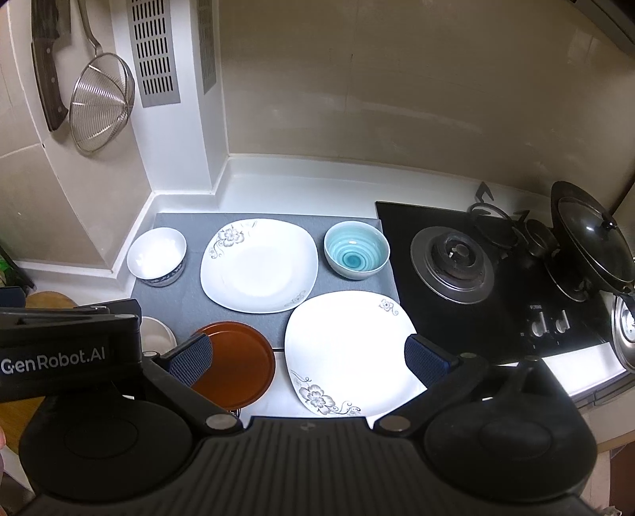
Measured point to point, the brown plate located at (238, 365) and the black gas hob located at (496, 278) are 552 millimetres apart.
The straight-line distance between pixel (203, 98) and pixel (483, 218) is 707 millimetres.
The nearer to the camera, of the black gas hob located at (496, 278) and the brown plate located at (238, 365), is the brown plate.
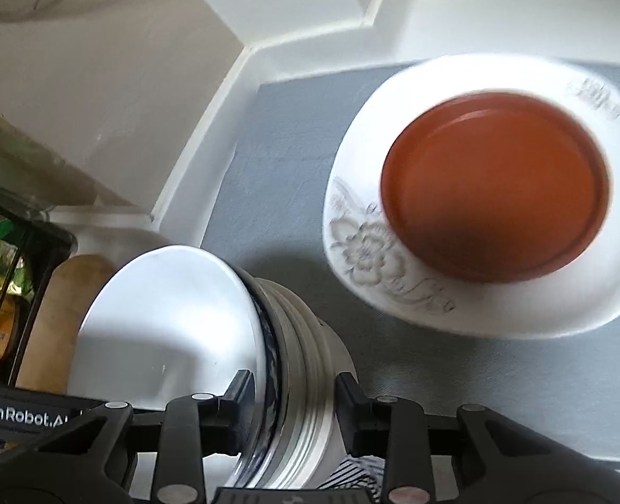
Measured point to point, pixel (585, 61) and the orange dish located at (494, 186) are 161 millimetres apart.
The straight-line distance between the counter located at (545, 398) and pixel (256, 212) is 261 millimetres.
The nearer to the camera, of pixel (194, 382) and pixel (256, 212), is pixel (194, 382).
